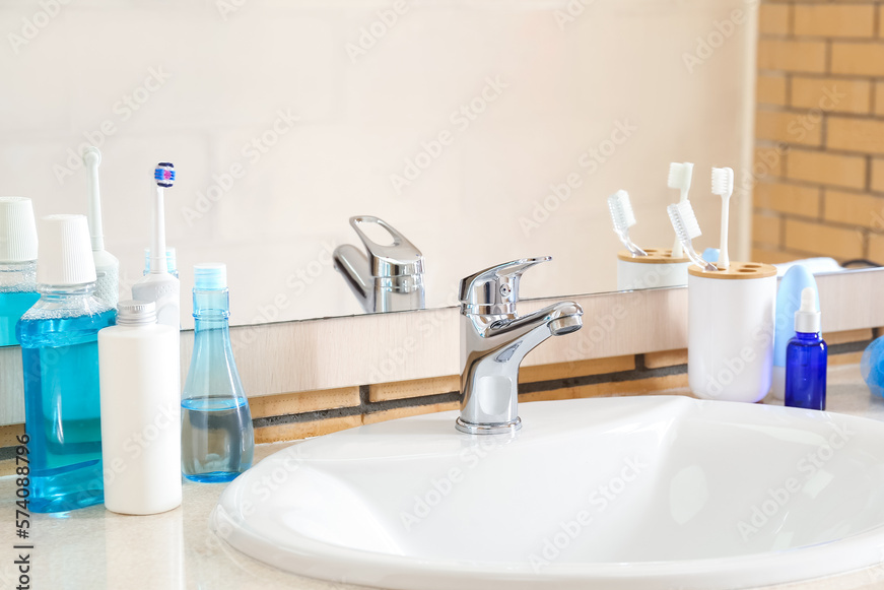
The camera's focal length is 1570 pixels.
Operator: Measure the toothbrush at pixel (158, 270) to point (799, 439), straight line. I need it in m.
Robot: 0.503 m.
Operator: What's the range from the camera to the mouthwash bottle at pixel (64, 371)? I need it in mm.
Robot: 1087 mm.
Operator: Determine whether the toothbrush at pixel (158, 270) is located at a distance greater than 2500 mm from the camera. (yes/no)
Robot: No.
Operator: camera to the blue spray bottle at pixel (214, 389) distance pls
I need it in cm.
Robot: 115.9 cm.
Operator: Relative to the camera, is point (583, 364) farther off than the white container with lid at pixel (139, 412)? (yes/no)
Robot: Yes.
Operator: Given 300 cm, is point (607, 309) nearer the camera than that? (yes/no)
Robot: Yes.
